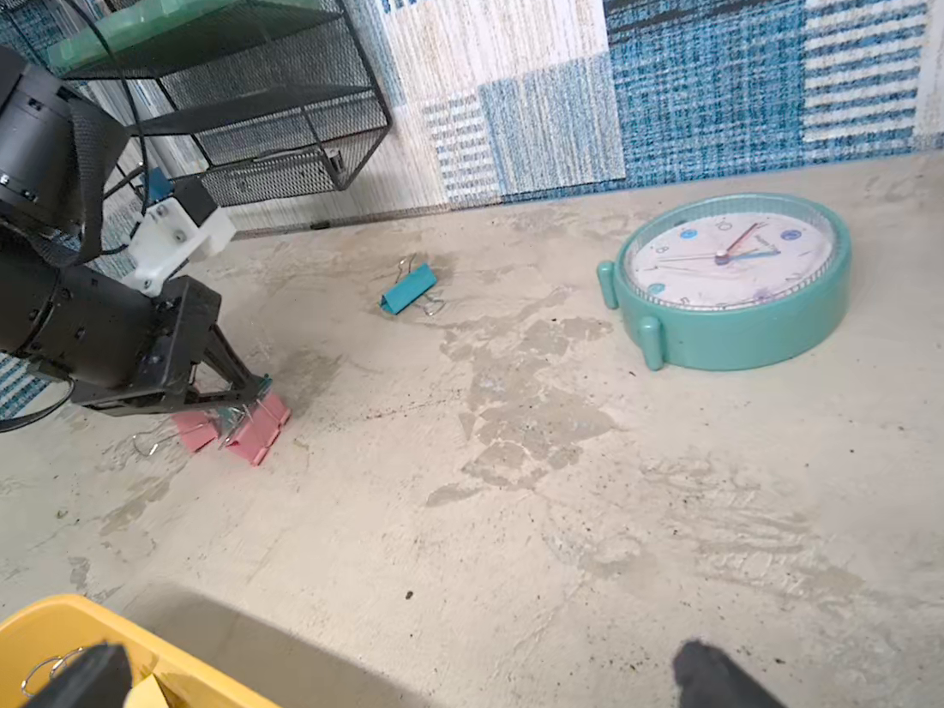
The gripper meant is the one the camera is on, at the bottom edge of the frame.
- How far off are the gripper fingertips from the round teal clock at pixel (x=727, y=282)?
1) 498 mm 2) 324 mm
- 2
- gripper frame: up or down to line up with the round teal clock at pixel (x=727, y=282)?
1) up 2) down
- 2
